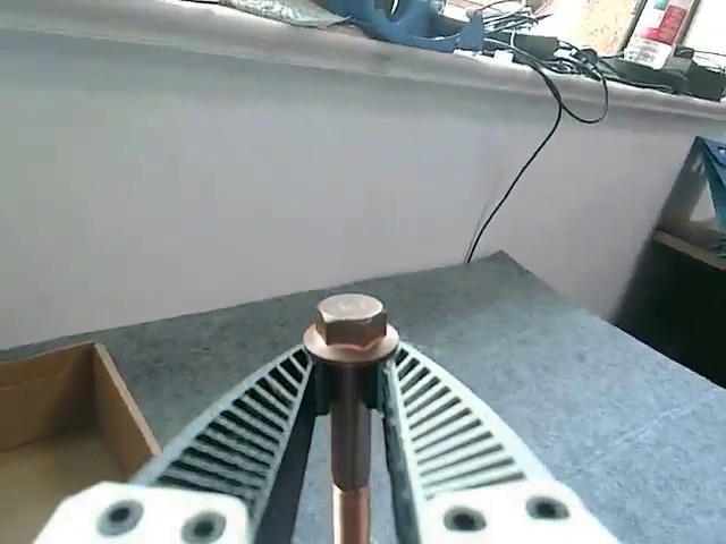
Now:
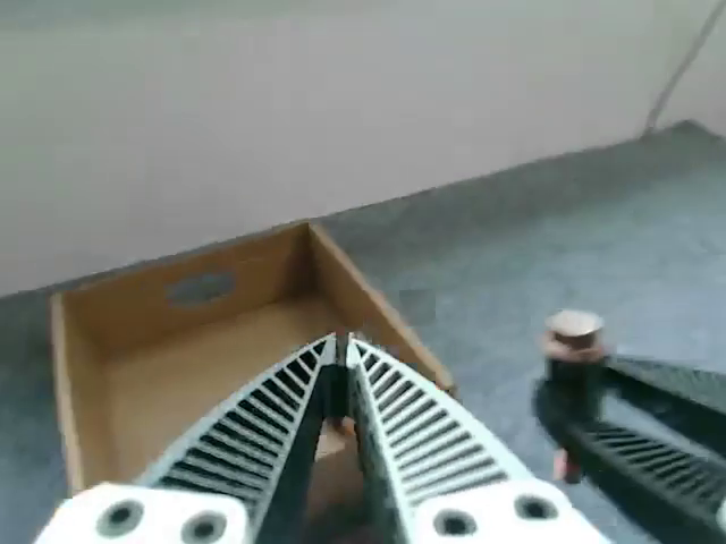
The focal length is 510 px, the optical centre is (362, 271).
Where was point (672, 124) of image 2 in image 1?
[488, 255]
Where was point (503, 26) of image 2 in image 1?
[335, 151]
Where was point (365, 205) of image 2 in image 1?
[183, 315]
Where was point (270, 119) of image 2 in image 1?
[66, 215]
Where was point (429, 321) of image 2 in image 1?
hidden
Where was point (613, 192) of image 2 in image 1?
[436, 314]
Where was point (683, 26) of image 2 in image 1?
[495, 170]
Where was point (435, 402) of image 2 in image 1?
on the gripper
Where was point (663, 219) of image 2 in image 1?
[478, 344]
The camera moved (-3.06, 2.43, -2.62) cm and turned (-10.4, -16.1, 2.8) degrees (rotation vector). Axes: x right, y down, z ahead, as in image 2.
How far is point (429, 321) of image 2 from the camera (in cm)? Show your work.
Match in image 1: hidden, so can't triangulate
Depth by eye: about 39.3 cm
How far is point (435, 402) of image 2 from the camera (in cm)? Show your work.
Match in image 1: it moves with the camera, so can't triangulate
Depth by eye: about 10.0 cm
